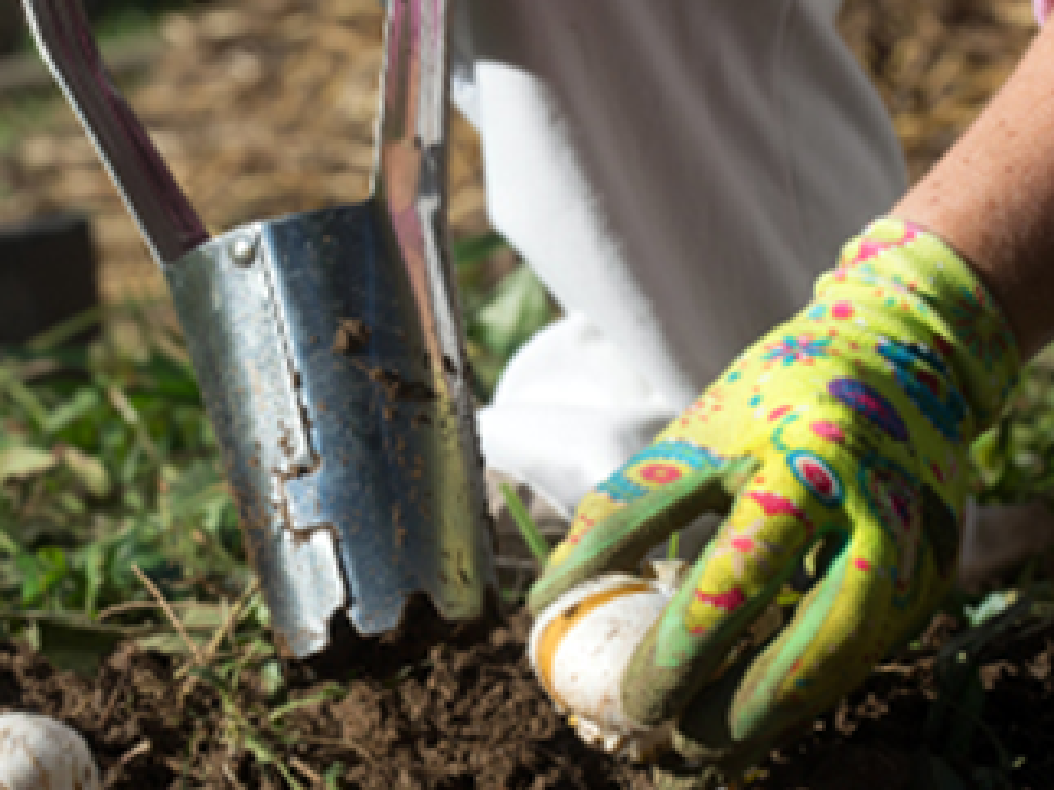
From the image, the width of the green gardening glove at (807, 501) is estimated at 9.0 centimetres.
